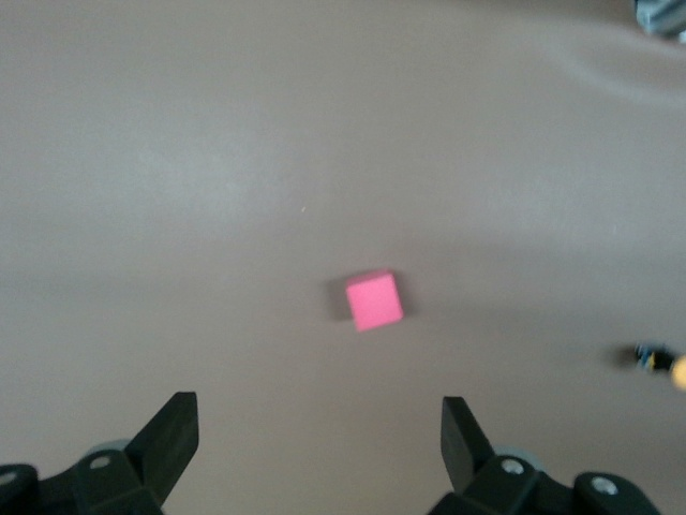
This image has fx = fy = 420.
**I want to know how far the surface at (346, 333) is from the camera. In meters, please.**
Approximately 0.594 m

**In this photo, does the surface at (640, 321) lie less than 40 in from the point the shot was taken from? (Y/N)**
Y

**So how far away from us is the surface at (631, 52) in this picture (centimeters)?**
Approximately 54.4 cm

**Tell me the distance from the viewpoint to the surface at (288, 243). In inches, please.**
Approximately 22.8 in

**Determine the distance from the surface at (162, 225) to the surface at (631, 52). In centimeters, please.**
Approximately 67.3 cm

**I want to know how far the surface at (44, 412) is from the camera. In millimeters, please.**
Approximately 611 mm

